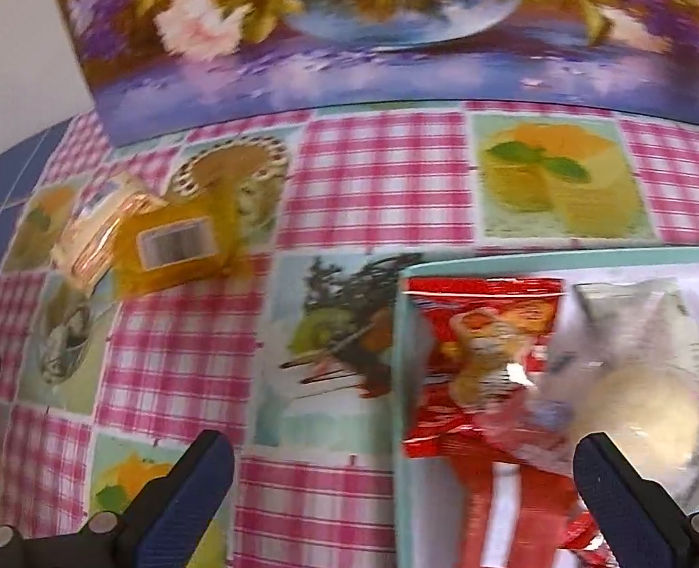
* **front-most of pixel (523,340), pixel (193,63):** Pixel (523,340)
* **distance from camera to pixel (568,220):** 23 centimeters
* **depth of pixel (131,320):** 27 centimeters
* **closer one (pixel (127,285), pixel (451,362)):** Pixel (451,362)
* **pixel (343,492) camera depth:** 19 centimeters
